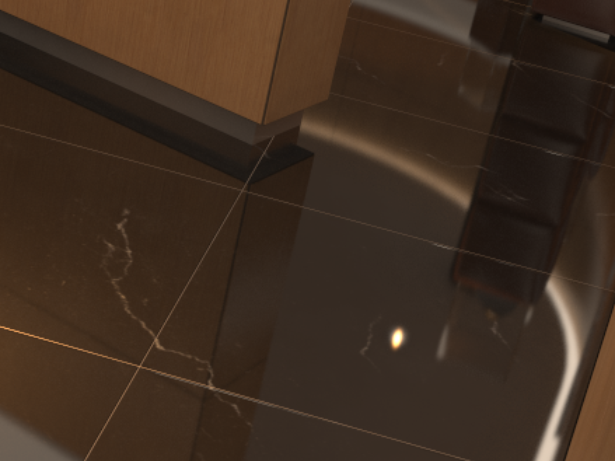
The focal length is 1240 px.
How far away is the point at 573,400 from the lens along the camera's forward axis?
3005mm

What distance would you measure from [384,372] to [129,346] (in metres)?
0.60

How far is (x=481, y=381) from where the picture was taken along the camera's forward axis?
2990 millimetres

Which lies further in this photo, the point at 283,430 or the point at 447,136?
the point at 447,136

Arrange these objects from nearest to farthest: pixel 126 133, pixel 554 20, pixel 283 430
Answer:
pixel 283 430 → pixel 126 133 → pixel 554 20

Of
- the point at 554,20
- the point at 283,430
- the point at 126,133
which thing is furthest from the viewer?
the point at 554,20

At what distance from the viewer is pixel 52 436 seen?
8.13 feet

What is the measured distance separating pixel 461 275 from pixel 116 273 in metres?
0.97

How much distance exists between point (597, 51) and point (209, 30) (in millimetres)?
2572

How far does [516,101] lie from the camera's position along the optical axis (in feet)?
16.0

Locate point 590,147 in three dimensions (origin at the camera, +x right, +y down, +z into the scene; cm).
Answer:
(105, -31, 459)

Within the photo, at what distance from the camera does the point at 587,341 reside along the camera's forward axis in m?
3.28

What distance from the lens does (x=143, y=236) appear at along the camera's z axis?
327cm

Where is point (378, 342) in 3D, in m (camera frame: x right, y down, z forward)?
(0.17, 0.27, 3.05)

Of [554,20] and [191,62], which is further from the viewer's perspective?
[554,20]

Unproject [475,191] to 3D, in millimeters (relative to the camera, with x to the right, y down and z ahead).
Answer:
(541, -127, 4001)

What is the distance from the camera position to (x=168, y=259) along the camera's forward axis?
3.19 metres

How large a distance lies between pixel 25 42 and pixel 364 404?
2.16 metres

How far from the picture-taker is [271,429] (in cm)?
265

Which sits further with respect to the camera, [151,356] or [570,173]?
[570,173]

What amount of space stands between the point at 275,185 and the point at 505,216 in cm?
73

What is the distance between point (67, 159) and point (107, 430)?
125 centimetres

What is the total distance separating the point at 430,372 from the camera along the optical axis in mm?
2981
